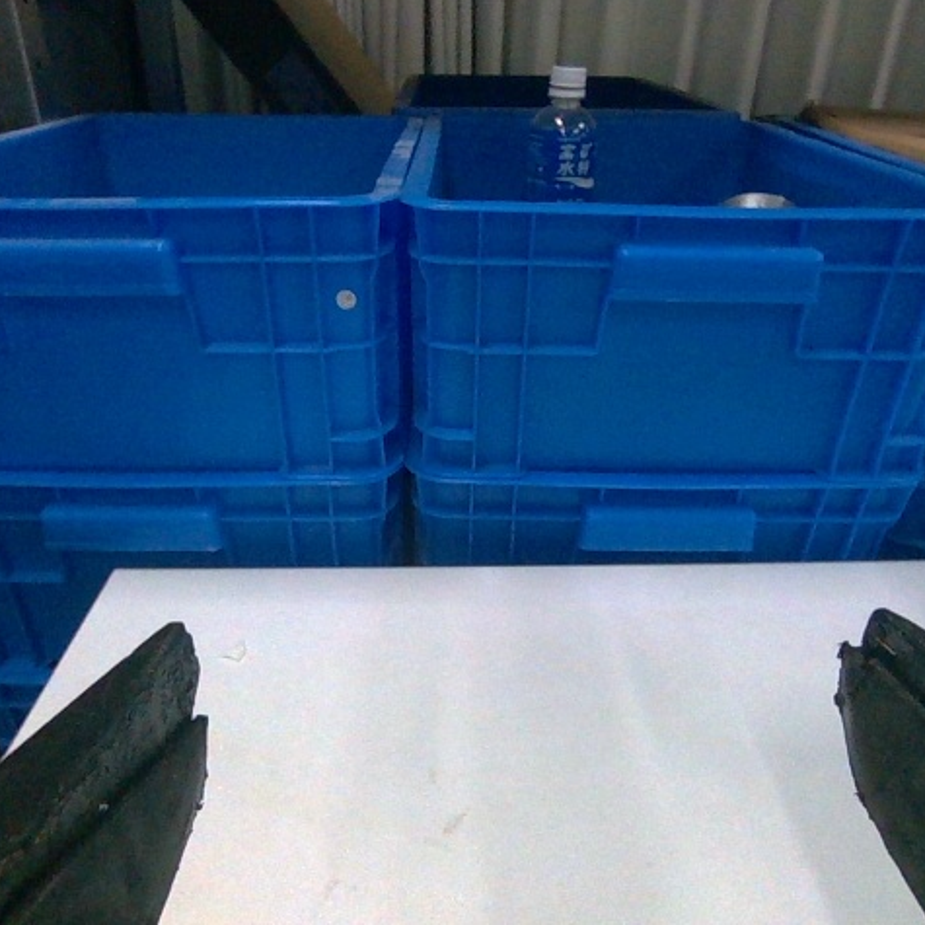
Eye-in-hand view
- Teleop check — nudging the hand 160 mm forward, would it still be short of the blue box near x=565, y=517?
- Yes
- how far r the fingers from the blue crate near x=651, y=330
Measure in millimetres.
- approx 348 mm
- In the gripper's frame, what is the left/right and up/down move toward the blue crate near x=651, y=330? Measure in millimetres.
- You'd move 96 mm to the right and 76 mm down.
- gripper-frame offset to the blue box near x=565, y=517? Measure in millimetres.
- The fingertips will meet the blue box near x=565, y=517 after a gripper-frame move of 58 mm to the right, 195 mm down and 324 mm forward.
